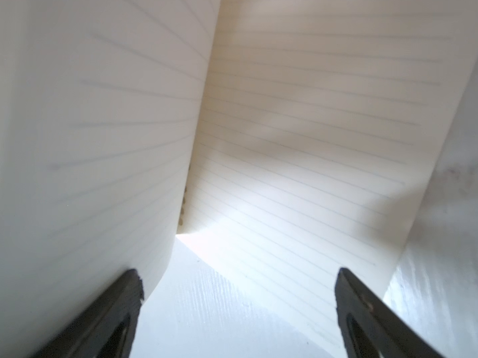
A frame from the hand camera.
> Please say distance from gripper finger tip until the lined page near (348,42). Measure in inches.
4.6
> depth of the notebook
Measure in inches.
5.2
> vertical offset of the notebook from the tool axis in the gripper's own frame? Measure in inches.
up 2.6
> Is the notebook right of the gripper or left of it?
right
